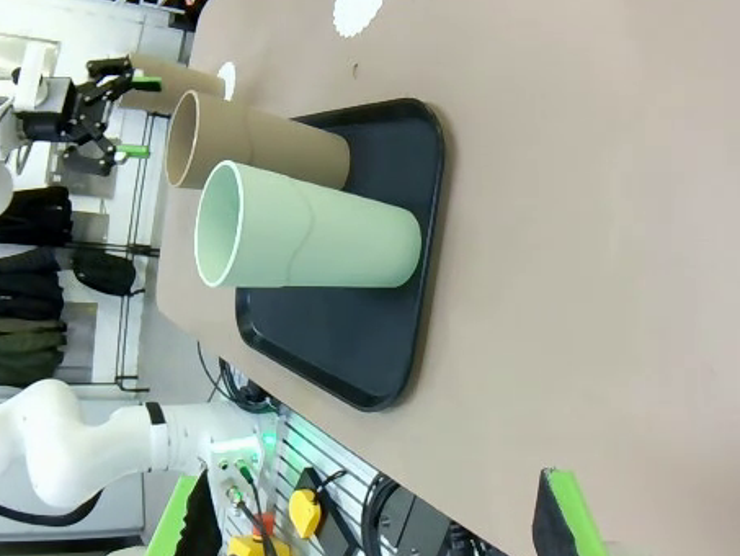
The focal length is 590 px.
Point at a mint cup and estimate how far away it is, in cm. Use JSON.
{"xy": [271, 229], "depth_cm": 37.7}
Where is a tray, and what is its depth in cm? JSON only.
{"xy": [345, 339], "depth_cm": 54.8}
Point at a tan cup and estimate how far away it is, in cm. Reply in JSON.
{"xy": [211, 130], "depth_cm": 45.9}
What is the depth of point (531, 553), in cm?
36.0
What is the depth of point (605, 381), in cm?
32.8
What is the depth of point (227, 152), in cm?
47.0
